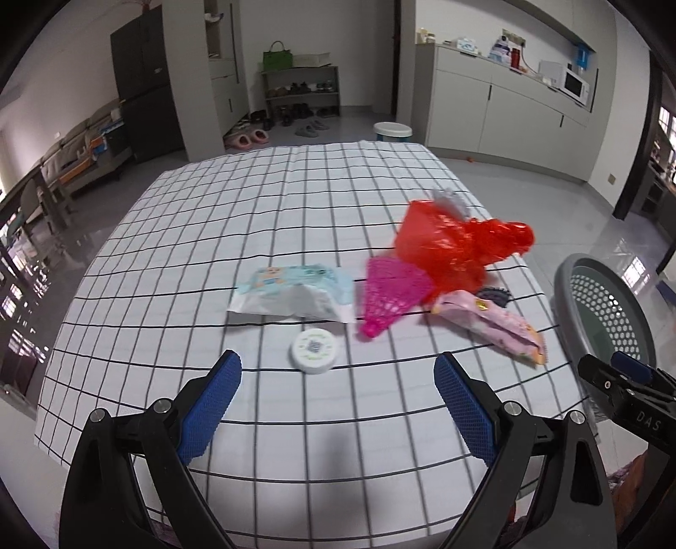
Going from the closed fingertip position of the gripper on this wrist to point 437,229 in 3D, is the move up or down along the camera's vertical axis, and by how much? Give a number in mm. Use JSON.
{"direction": "up", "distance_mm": 81}

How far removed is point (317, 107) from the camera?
2.421 m

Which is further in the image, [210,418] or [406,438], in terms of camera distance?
[406,438]

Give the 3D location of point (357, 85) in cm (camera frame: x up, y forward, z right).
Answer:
(223.4, 230.0, 21.8)

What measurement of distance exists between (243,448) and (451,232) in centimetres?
24.7

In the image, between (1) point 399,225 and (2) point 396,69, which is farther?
(2) point 396,69

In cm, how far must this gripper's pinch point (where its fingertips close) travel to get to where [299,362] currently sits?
8.2

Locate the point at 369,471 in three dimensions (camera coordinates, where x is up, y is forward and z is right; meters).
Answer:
(-0.134, 0.148, 0.022)

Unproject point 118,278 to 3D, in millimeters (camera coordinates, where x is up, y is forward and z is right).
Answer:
(7, 281, -325)

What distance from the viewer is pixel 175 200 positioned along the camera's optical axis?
16.19 inches

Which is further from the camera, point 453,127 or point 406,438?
point 453,127

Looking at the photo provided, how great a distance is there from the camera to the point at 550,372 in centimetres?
18.3

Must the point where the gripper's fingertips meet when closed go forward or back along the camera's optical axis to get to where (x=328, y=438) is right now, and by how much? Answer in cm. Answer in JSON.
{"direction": "forward", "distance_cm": 3.7}

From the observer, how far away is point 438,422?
171mm

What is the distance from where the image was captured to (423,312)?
243mm

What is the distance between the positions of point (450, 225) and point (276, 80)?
9.763 ft

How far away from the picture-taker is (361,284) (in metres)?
0.267

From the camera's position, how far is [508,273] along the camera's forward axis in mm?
271

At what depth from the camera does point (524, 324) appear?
7.86 inches

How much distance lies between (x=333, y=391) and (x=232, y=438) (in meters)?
0.092

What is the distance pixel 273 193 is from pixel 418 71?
1687mm

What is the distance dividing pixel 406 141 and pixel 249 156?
4.284 feet

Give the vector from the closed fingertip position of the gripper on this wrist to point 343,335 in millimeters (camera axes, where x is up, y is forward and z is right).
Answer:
(-13, 98, 5)

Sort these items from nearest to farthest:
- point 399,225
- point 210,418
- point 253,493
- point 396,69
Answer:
point 210,418
point 253,493
point 399,225
point 396,69

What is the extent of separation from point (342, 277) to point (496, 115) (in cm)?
188.7

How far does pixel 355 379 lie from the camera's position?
200 millimetres

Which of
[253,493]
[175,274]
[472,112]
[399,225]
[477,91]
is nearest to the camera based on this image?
[253,493]
